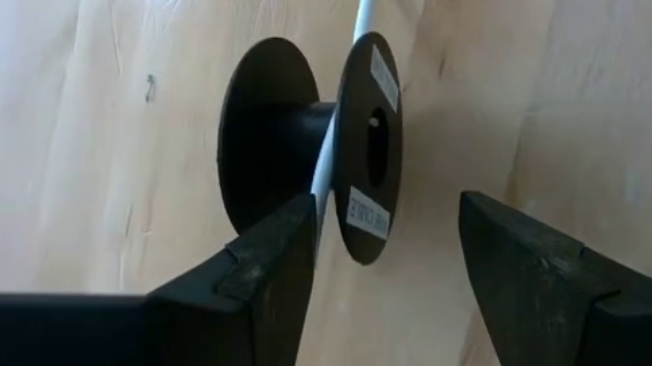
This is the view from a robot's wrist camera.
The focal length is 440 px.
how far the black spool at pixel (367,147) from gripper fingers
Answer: About 0.8 inches.
